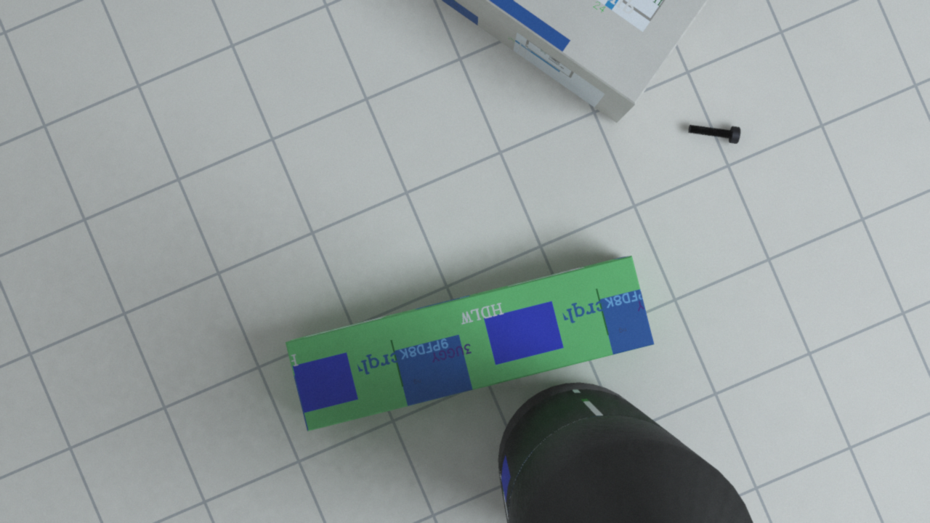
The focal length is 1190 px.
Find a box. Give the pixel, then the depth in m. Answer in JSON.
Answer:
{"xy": [469, 343], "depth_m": 0.625}

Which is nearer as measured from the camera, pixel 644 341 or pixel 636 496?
pixel 636 496

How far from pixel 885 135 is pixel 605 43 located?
0.184 metres

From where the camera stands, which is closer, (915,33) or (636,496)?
(636,496)

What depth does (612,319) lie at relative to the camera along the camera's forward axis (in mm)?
625

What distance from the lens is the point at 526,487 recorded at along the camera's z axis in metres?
0.462

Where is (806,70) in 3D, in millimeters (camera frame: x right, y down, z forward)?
(190, -107, 664)

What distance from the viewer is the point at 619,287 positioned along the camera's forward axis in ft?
2.052

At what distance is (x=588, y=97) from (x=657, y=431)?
236 millimetres

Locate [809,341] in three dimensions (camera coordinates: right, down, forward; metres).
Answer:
(0.191, 0.045, 0.663)

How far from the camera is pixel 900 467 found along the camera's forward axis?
0.662m

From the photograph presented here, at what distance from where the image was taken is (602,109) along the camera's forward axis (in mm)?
653

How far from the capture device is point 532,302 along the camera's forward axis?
625 mm

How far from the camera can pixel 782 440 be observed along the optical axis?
66.2 centimetres

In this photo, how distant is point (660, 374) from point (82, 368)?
12.67 inches

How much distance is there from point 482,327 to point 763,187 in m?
0.179

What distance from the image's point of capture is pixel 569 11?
59.2 centimetres
